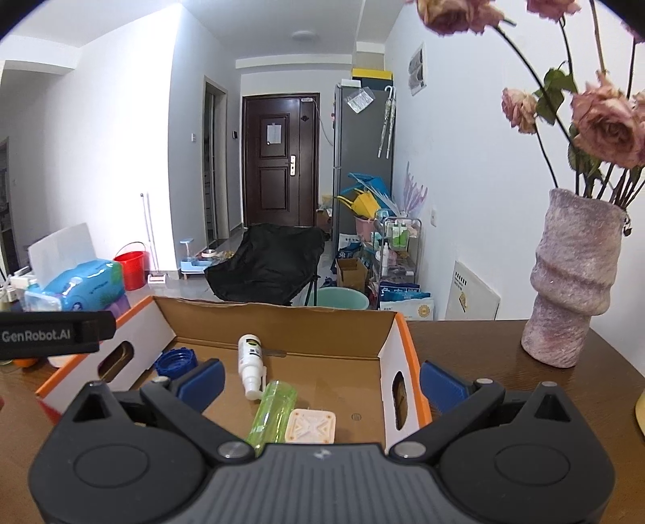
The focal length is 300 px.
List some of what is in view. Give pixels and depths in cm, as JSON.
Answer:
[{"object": "cream square plug-like block", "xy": [311, 426], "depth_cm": 22.7}, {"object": "green translucent bottle", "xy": [272, 415], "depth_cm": 24.1}, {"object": "white spray bottle", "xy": [250, 365], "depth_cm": 31.0}]

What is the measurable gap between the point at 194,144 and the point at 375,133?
182.8 centimetres

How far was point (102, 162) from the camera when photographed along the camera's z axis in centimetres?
207.0

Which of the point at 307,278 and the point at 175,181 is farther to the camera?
the point at 175,181

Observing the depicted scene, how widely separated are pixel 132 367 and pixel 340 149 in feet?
8.89

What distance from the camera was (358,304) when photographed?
186.4 cm

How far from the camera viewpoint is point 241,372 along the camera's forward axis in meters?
0.31

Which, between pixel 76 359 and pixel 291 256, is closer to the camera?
pixel 76 359

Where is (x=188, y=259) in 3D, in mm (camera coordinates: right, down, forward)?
(-1264, -298, 2602)

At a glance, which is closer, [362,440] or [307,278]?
[362,440]

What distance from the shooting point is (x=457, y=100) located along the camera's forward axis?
3.728ft

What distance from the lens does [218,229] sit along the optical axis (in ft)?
12.14

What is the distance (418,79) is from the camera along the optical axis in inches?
61.27

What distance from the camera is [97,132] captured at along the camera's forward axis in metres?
1.94

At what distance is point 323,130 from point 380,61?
1511 mm

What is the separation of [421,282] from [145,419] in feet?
6.10

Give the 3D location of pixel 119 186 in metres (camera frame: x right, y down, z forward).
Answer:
(-1.895, -0.969, 2.178)

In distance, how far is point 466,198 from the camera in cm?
118.8
